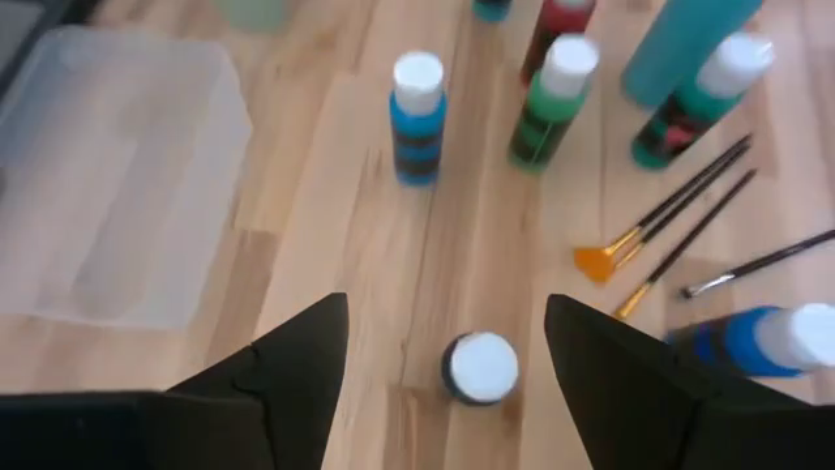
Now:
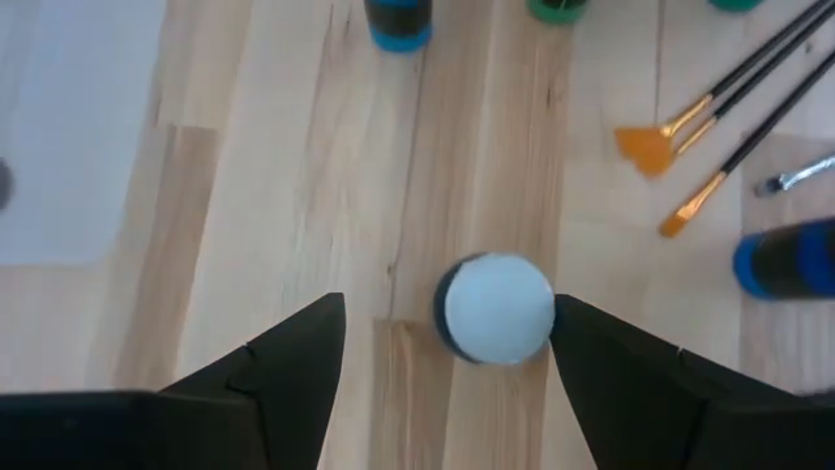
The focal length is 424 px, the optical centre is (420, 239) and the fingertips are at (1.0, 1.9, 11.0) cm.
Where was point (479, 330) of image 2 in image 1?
[474, 378]
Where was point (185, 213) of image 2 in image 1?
[249, 296]
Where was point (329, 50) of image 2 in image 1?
[364, 183]
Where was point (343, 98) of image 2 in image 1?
[373, 219]
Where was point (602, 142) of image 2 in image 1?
[561, 257]
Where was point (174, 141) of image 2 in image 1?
[244, 241]
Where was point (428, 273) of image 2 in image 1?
[432, 349]
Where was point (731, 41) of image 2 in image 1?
[651, 189]
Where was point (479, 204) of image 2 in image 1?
[471, 298]
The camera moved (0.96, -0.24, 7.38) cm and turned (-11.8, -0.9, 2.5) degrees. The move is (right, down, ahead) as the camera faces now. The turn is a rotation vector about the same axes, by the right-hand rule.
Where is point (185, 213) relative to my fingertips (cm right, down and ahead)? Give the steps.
Match in image 1: (249, 296)
Lens distortion: small
Corrected for the turn = (249, 296) rotated by (11.8, 0.9, -2.5) degrees = (259, 215)
Disparity in x = 259 − 185 = 74 px
Pixels from centre = 259 − 420 = -161 px
Depth = (focal length × move right − pixels from centre × move ahead) ÷ disparity = (424 × 0.96 − (-161) × 7.38) ÷ 74 = (407.04 − (-1188.18)) ÷ 74 = 1595.22 ÷ 74 = 21.6 cm
Right of the camera = (x − centre x) × depth ÷ focal length = (185 − 420) × 21.6 ÷ 424 = -12.0 cm
Down from the camera = (y − centre y) × depth ÷ focal length = (213 − 239) × 21.6 ÷ 424 = -1.3 cm
Offset = (right, down, depth) − fingertips = (-12.0, -1.3, 21.6) − (1.0, 1.9, 11.0) = (-13.0, -3.2, 10.6) cm
Would the fingertips close on that exact spot? no
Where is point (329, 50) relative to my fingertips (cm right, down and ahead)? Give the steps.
Match in image 1: (364, 183)
Lens distortion: small
Corrected for the turn = (364, 183) rotated by (11.8, 0.9, -2.5) degrees = (364, 93)
Disparity in y = 93 − 50 = 43 px
Pixels from centre = 93 − 239 = -146 px
Depth = (focal length × move down − pixels from centre × move ahead) ÷ disparity = (424 × (-0.24) − (-146) × 7.38) ÷ 43 = (-101.76 − (-1077.48)) ÷ 43 = 975.72 ÷ 43 = 22.7 cm
Right of the camera = (x − centre x) × depth ÷ focal length = (329 − 420) × 22.7 ÷ 424 = -4.9 cm
Down from the camera = (y − centre y) × depth ÷ focal length = (50 − 239) × 22.7 ÷ 424 = -10.1 cm
Offset = (right, down, depth) − fingertips = (-4.9, -10.1, 22.7) − (1.0, 1.9, 11.0) = (-5.9, -12.0, 11.7) cm
Would the fingertips close on that exact spot? no
